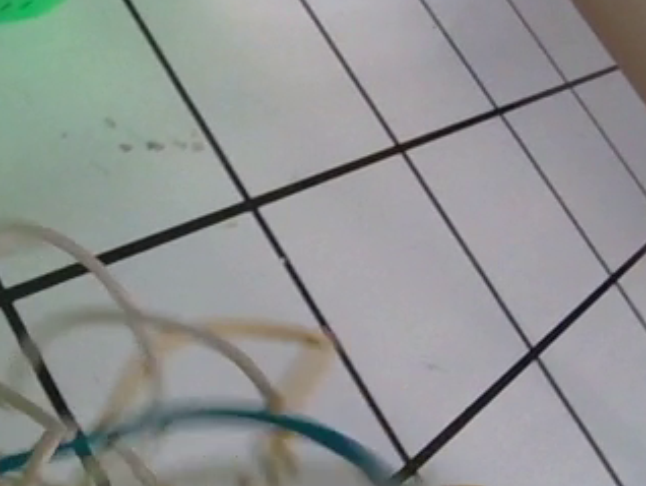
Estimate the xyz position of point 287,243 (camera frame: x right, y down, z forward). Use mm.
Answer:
(-13, 0, 276)

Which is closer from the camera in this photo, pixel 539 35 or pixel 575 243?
pixel 575 243

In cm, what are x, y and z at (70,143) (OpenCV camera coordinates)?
(-7.6, -3.0, 23.3)

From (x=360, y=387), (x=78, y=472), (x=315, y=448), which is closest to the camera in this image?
(x=78, y=472)

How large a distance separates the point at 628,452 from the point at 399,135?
0.529ft

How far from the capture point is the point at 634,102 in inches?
22.21

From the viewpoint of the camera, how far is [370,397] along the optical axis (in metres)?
0.27

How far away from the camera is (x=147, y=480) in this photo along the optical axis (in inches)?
7.88

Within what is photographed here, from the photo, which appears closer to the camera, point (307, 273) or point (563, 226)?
point (307, 273)

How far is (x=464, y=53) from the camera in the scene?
433 mm

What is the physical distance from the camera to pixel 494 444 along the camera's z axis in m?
0.30

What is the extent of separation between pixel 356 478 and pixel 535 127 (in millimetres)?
260

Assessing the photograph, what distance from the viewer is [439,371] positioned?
0.976 ft

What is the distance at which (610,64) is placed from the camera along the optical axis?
0.57m

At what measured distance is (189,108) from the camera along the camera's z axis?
0.904 feet

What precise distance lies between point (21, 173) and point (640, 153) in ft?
1.36

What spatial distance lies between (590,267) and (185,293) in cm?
24.1

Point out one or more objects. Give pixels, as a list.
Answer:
- cables (88, 413)
